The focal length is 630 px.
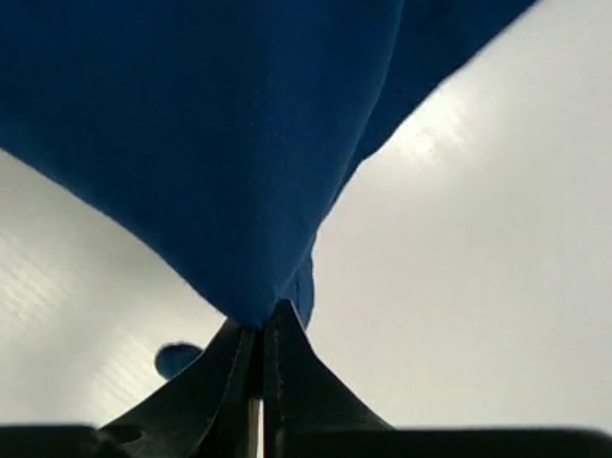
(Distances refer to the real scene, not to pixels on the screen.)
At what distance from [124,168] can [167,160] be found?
15mm

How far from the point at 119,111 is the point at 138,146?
14mm

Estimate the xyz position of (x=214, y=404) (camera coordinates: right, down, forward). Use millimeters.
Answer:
(-13, 24, 86)

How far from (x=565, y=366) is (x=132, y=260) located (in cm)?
22.7

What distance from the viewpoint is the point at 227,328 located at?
0.125 meters

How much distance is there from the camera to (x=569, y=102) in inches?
11.42

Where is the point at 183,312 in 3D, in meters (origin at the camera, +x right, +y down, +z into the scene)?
(-0.056, 0.038, 0.286)

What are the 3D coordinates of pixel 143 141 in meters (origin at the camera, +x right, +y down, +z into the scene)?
(-0.057, -0.031, 0.218)

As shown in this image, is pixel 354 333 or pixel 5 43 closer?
pixel 5 43

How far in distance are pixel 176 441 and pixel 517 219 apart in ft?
0.850

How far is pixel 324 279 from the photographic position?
0.293m

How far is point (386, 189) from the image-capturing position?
0.287 m

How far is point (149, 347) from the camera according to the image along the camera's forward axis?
0.288 meters

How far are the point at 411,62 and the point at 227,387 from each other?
7.50 inches

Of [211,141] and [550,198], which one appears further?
[550,198]

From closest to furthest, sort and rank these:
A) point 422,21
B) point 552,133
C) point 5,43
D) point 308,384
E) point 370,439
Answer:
point 370,439
point 308,384
point 5,43
point 422,21
point 552,133

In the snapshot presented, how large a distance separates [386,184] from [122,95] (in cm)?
12.4

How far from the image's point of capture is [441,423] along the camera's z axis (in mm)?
326

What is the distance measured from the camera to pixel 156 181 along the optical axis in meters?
0.215

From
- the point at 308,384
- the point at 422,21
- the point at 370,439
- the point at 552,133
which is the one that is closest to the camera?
the point at 370,439

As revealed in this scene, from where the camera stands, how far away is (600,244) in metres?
0.313

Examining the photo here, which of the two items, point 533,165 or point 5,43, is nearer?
point 5,43

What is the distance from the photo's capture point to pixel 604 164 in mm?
302
